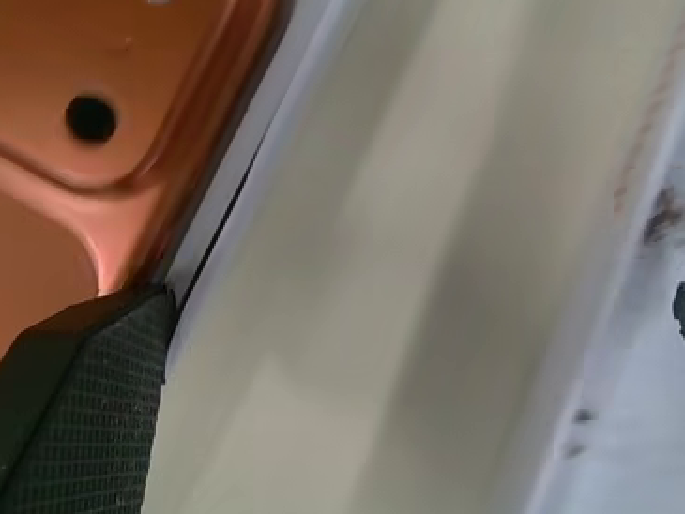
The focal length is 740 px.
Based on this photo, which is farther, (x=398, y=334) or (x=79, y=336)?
(x=398, y=334)

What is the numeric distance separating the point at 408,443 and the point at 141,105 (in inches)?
2.76

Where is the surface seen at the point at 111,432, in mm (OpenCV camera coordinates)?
(-24, 18, 78)

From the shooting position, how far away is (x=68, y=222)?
0.322ft

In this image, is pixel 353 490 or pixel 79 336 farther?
pixel 353 490

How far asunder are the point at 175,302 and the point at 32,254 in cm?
2.0

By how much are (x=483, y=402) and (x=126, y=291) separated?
6.3 cm

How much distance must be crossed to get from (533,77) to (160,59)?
0.060m

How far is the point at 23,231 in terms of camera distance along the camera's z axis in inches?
3.92

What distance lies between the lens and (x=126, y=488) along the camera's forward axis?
0.082 m

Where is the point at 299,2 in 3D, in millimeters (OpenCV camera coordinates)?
(-6, -37, 107)

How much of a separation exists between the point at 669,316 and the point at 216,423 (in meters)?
0.077

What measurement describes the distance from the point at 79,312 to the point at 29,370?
0.043 feet

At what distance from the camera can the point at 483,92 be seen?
4.73 inches

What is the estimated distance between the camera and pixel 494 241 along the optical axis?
0.400 ft

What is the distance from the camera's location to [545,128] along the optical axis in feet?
0.393

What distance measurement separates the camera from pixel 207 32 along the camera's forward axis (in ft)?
0.304

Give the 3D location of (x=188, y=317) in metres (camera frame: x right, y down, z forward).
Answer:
(-0.022, 0.009, 0.107)

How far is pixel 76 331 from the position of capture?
76 millimetres

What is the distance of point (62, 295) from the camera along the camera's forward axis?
0.100 meters
